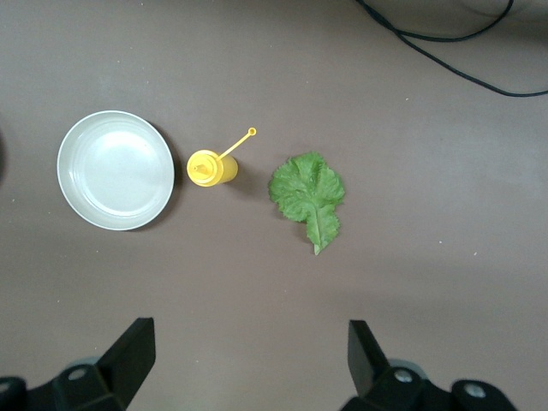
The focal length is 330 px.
[request] Give the along-axis distance from the fingertip plane to the lettuce leaf. Report lengths in cm. Roughly is fine.
[reply] 39 centimeters
[request] what's the in-plane offset to the lettuce leaf from the tool tip's line
Report lengths in cm. Roughly is fine.
[reply] Right: 7 centimeters; up: 4 centimeters
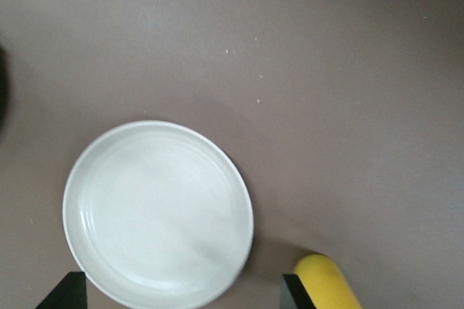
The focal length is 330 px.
[request] Give the along-axis distance from the fingertip plane to the yellow bottle seen at 333,295. Report lengths in cm. Roughly is fine.
[reply] 9 centimeters
[request] what's the in-plane offset to the yellow bottle seen at 333,295 from the tool tip's line
Report lengths in cm. Roughly is fine.
[reply] Right: 11 centimeters; down: 6 centimeters
